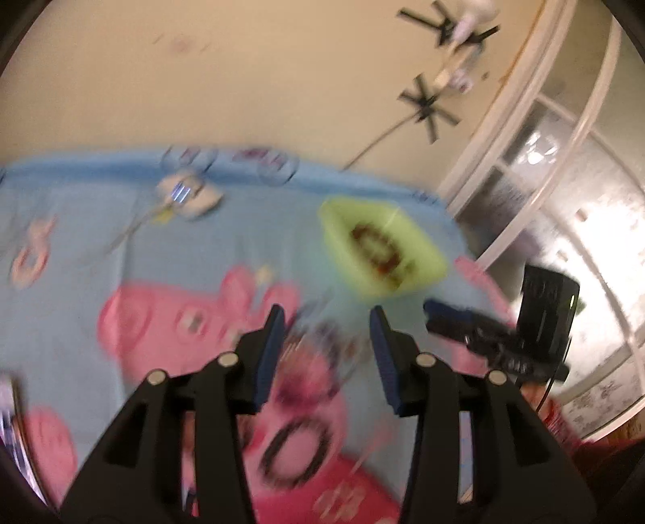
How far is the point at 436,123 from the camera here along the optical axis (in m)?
0.510

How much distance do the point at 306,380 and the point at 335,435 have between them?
6.1 centimetres

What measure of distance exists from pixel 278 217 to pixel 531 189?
67.7 cm

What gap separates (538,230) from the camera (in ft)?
1.590

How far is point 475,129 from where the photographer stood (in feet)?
1.869

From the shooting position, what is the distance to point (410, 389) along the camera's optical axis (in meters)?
0.068

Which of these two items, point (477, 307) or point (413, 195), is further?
point (413, 195)

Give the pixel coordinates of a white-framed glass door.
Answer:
(564, 169)

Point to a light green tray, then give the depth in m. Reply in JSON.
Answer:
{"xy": [427, 258], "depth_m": 0.384}

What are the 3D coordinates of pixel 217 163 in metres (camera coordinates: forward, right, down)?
(0.345, -0.169, -0.145)

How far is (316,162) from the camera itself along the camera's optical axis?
1.549ft

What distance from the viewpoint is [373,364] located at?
0.825 feet

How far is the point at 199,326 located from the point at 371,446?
0.653ft

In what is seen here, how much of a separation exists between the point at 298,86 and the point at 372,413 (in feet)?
1.522

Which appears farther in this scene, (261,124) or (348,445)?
(261,124)

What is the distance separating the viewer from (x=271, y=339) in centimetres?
9.4

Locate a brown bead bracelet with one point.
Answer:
[379,251]

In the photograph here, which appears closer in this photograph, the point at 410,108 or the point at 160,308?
the point at 160,308

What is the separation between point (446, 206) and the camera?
73.8cm

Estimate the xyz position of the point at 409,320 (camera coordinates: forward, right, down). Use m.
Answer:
(0.322, 0.116, 0.089)
